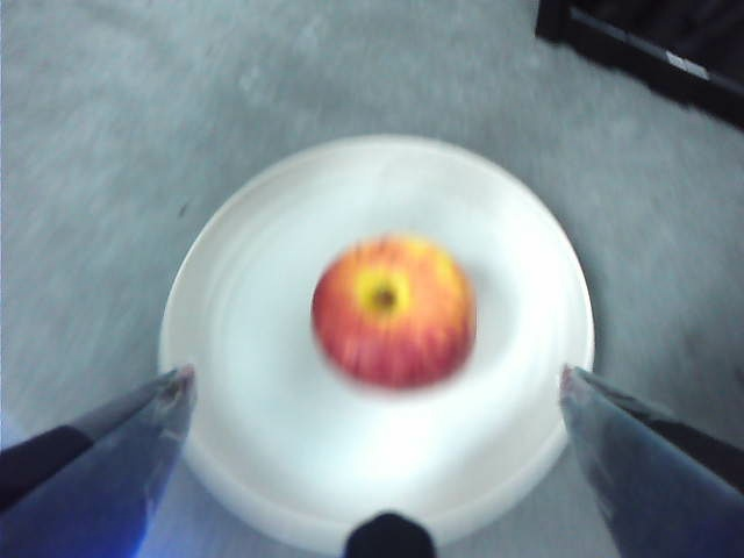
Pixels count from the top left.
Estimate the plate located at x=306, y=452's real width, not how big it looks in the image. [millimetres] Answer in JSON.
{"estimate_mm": 202}
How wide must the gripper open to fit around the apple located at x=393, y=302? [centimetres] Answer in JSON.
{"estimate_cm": 6.4}
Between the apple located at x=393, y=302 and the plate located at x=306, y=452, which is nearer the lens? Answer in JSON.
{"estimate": "plate"}
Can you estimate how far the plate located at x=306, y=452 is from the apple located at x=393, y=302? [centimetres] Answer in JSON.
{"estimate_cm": 11.4}
